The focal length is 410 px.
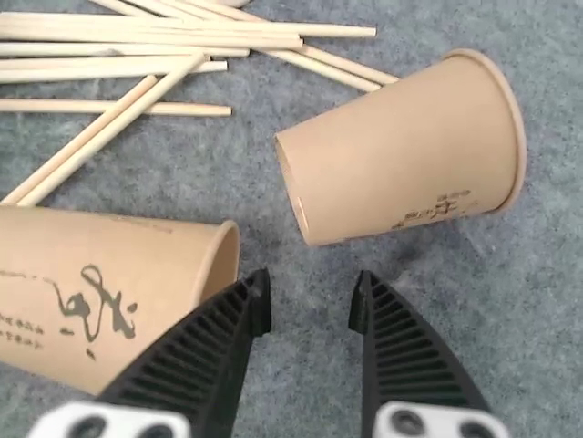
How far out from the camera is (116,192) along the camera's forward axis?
19.7 centimetres

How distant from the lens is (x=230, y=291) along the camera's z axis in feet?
0.39

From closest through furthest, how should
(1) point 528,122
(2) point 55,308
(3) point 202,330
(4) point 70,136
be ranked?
(3) point 202,330 → (2) point 55,308 → (4) point 70,136 → (1) point 528,122

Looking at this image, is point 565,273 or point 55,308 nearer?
point 55,308

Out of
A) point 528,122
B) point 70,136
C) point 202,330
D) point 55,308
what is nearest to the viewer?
point 202,330

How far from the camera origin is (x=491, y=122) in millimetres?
154

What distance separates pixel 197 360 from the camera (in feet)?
0.30

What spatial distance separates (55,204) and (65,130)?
3.8cm

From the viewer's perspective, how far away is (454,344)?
0.659 ft

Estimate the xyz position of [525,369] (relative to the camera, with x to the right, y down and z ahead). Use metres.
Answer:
(0.110, 0.073, 0.203)

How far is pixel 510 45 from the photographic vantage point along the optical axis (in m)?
0.26

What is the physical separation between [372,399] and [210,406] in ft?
0.10

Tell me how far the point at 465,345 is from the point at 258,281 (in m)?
0.13

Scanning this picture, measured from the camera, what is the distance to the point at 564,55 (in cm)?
26.0

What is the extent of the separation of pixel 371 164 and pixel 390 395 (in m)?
0.09

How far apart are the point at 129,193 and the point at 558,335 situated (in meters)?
0.23

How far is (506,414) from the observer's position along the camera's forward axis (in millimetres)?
195

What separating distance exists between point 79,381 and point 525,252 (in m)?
0.21

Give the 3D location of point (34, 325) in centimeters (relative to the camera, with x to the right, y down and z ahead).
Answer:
(-8.1, 3.2, 12.4)

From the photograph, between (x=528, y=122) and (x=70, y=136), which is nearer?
(x=70, y=136)

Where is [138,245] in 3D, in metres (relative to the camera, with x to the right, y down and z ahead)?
(-0.051, 0.008, 0.131)

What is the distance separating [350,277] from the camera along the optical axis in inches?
7.97

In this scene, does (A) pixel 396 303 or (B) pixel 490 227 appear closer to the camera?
(A) pixel 396 303
